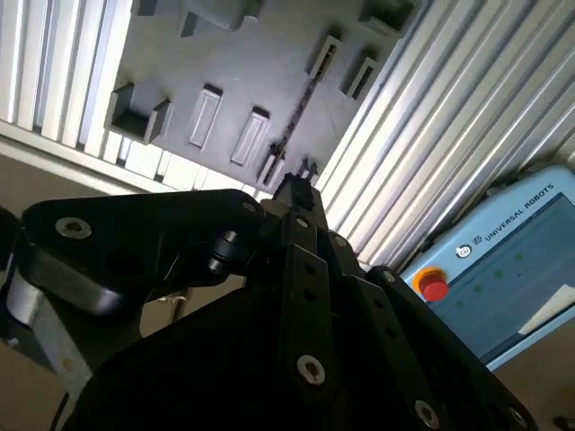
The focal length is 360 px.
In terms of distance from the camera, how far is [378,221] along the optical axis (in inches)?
15.79

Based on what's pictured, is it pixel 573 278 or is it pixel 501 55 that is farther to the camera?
pixel 573 278

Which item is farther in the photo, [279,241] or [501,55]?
[501,55]

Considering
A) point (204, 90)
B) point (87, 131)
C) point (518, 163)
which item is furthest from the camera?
point (518, 163)

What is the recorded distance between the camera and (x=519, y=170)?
14.69 inches

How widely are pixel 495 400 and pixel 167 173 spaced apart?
0.341m

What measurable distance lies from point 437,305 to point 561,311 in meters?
0.164

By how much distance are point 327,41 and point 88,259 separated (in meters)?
0.270

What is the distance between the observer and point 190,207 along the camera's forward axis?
9.6 cm

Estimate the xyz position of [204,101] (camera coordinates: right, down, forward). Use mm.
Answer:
(-73, -101, 316)

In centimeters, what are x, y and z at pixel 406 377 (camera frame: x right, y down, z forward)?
(2.4, 3.2, 7.0)

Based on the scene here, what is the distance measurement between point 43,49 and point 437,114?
360 millimetres

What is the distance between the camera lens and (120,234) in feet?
0.250

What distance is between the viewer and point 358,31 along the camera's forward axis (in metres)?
0.299

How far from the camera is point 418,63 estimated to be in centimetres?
31.9

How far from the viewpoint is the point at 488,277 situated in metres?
0.403

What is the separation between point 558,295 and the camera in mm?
423

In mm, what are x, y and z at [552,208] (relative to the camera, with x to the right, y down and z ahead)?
(272, -6, 360)

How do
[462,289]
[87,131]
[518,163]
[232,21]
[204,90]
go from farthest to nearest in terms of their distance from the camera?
1. [462,289]
2. [518,163]
3. [87,131]
4. [204,90]
5. [232,21]

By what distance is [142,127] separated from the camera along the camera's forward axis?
314 mm

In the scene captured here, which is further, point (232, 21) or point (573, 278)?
point (573, 278)

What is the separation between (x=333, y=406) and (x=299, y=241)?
0.163 ft

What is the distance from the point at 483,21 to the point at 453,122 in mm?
88
